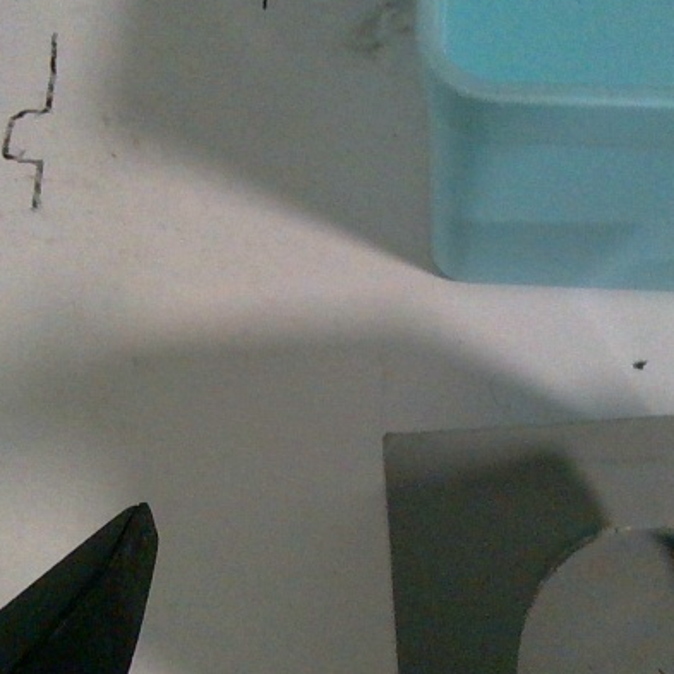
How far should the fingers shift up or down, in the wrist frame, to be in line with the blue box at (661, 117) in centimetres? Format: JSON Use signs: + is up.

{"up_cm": 4.8}

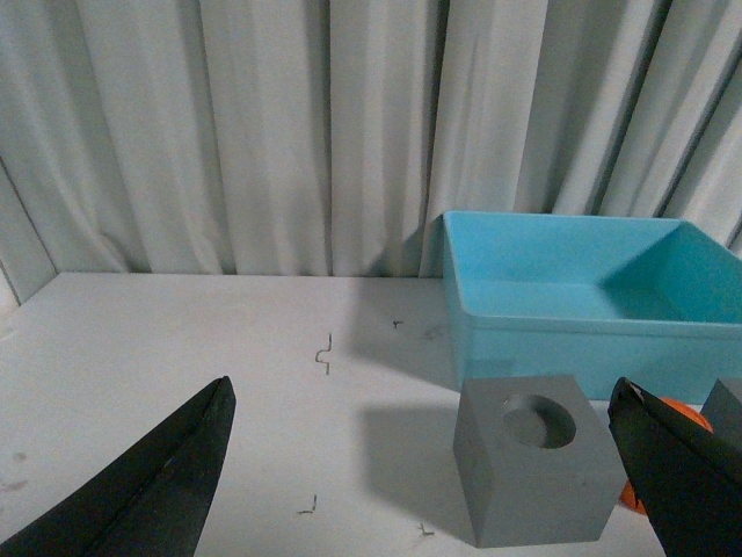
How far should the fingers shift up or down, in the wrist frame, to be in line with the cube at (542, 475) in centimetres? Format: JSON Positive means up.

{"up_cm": -17.9}

